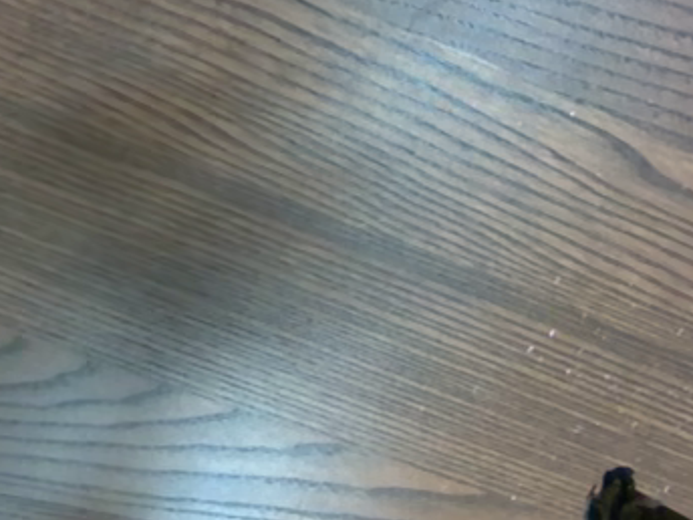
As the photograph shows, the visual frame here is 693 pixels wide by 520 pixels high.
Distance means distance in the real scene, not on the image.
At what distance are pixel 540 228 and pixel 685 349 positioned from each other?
0.280 ft

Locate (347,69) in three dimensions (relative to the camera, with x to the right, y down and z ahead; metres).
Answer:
(0.000, -0.069, 0.240)

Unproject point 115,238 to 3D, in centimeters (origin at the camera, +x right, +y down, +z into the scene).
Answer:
(-9.0, -0.8, 24.8)

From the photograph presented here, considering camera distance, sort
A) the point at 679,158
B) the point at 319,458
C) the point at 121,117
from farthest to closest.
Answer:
the point at 319,458, the point at 679,158, the point at 121,117

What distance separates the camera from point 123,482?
27.8 centimetres

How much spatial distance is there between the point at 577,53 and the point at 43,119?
0.644 ft

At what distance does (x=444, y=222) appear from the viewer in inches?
10.23

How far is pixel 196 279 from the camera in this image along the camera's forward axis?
10.06 inches

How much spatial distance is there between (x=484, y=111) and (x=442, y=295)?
0.07 m

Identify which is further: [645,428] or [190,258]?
[645,428]

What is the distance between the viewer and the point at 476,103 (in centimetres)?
24.9

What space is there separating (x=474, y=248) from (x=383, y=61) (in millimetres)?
80

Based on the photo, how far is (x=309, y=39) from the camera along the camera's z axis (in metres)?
0.24

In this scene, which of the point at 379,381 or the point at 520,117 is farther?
the point at 379,381

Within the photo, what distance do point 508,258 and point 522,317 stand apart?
26 mm

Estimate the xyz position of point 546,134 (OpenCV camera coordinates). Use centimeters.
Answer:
(7.4, -4.7, 25.5)

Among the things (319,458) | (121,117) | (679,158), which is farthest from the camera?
(319,458)

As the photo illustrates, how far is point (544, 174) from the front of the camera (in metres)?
0.26

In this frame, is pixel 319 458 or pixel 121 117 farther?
pixel 319 458

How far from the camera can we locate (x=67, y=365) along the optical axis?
0.26m

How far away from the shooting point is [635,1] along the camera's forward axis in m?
0.24

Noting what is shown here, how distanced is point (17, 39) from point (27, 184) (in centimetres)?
5.2

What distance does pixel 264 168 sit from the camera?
0.25m
